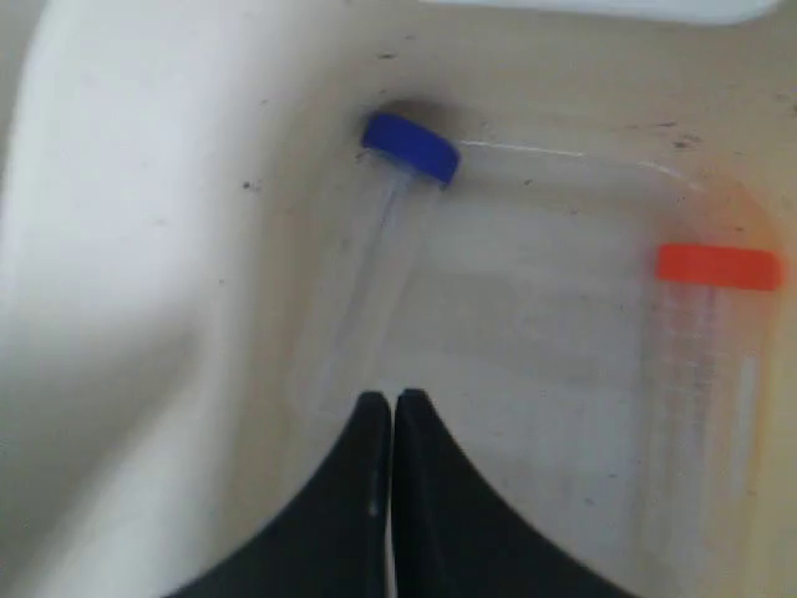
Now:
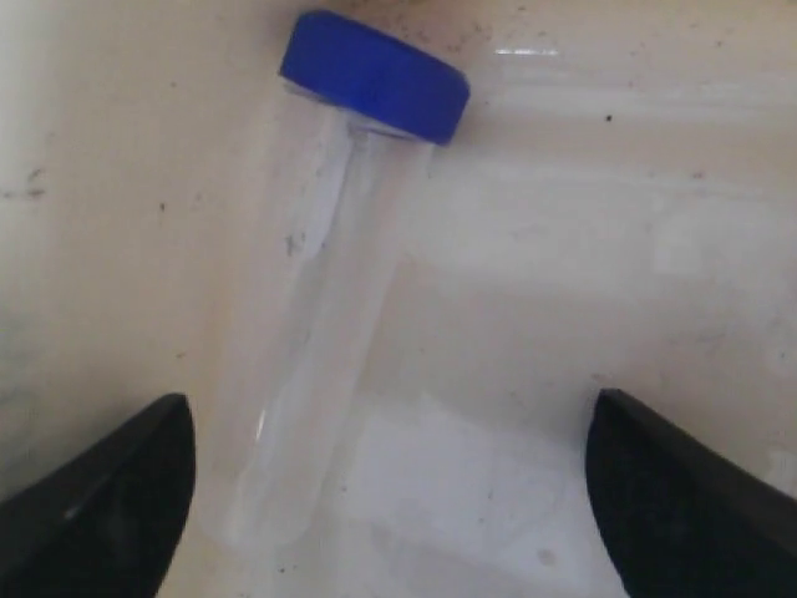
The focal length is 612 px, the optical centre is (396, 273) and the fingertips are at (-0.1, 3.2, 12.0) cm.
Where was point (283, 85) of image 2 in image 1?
[358, 150]
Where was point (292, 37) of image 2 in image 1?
[368, 125]
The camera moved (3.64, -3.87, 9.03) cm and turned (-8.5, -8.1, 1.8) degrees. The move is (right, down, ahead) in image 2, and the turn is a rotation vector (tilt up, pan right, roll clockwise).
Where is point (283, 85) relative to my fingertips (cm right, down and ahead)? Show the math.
Match in image 1: (358, 150)
Lens distortion: small
With the camera's turn undone = (358, 150) rotated by (8.5, 8.1, -1.8) degrees = (440, 52)
Parallax in x = 440 − 283 = 157 px
Pixels from centre = 440 − 396 = 44 px
Depth = (focal length × move right − pixels from centre × move ahead) ÷ parallax = (612 × 3.64 − 44 × 9.03) ÷ 157 = (2227.68 − 397.32) ÷ 157 = 1830.36 ÷ 157 = 11.7 cm
Right of the camera = (x − centre x) × depth ÷ focal length = (283 − 396) × 11.7 ÷ 612 = -2.2 cm
Down from the camera = (y − centre y) × depth ÷ focal length = (85 − 273) × 11.7 ÷ 612 = -3.6 cm
Offset = (right, down, depth) − fingertips = (-2.2, -3.6, 11.7) − (-0.1, 3.2, 12.0) = (-2.1, -6.8, -0.3) cm
Is that point where the fingertips would close? no
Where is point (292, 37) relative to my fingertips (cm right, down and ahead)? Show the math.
Match in image 1: (368, 125)
Lens distortion: small
With the camera's turn undone = (368, 125) rotated by (8.5, 8.1, -1.8) degrees = (449, 23)
Parallax in x = 449 − 292 = 157 px
Pixels from centre = 449 − 396 = 53 px
Depth = (focal length × move right − pixels from centre × move ahead) ÷ parallax = (612 × 3.64 − 53 × 9.03) ÷ 157 = (2227.68 − 478.59) ÷ 157 = 1749.09 ÷ 157 = 11.1 cm
Right of the camera = (x − centre x) × depth ÷ focal length = (292 − 396) × 11.1 ÷ 612 = -1.9 cm
Down from the camera = (y − centre y) × depth ÷ focal length = (37 − 273) × 11.1 ÷ 612 = -4.3 cm
Offset = (right, down, depth) − fingertips = (-1.9, -4.3, 11.1) − (-0.1, 3.2, 12.0) = (-1.8, -7.5, -0.9) cm
Is that point where the fingertips would close? no
